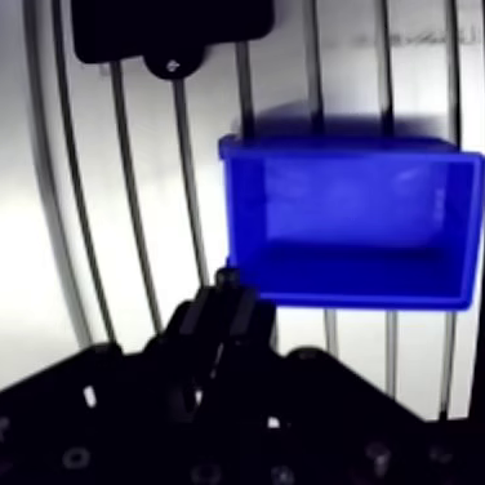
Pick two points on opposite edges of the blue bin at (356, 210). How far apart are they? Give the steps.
Physical size ≈ 16.8 cm
Edges: (229, 221), (480, 224)
Apparent size = √((480 - 229)² + (224 - 221)²) = 251 px
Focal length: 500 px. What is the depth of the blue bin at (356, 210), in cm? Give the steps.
Depth = focal length × physical size / apparent size = 500 × 16.8 / 251 = 33.5 cm
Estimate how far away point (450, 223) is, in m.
0.35
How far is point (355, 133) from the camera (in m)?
0.35
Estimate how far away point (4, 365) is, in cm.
42.8
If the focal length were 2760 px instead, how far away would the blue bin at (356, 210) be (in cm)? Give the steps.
Depth = focal length × physical size / apparent size = 2760 × 16.8 / 251 = 184.7 cm
